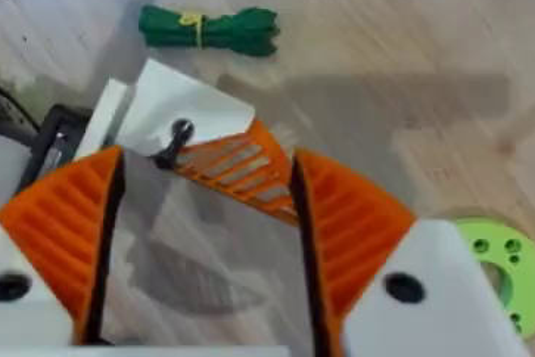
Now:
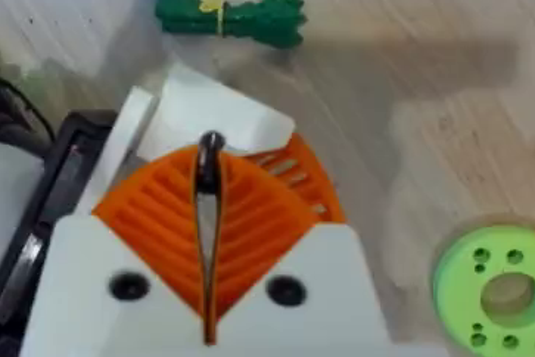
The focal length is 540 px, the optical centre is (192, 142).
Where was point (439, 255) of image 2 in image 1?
hidden
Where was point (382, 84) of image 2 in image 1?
[352, 89]
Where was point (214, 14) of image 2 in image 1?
[193, 26]
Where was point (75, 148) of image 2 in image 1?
[60, 135]
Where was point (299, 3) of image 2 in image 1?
[272, 15]
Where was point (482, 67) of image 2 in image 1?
[443, 70]
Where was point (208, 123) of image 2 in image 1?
[179, 111]
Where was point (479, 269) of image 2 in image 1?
hidden
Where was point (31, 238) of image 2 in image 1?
hidden
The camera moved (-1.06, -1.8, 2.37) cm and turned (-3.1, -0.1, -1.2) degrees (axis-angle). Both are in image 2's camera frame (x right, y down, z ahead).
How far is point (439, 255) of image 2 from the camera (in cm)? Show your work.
Same point in image 1: hidden, so can't triangulate
Estimated depth ≈ 36.7 cm
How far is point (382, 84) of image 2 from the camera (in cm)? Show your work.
Same point in image 1: (352, 89)
Lens distortion: small
Corrected for the turn = (352, 89) rotated by (3.1, 0.1, 1.2) degrees = (355, 63)
Parallax in x = 355 − 382 = -27 px
Pixels from centre = 355 − 192 = 163 px
Depth = (focal length × move right − pixels from centre × move ahead) ÷ parallax = (540 × (-1.06) − 163 × 2.37) ÷ (-27) = (-572.4 − 386.31) ÷ (-27) = -958.71 ÷ (-27) = 35.5 cm
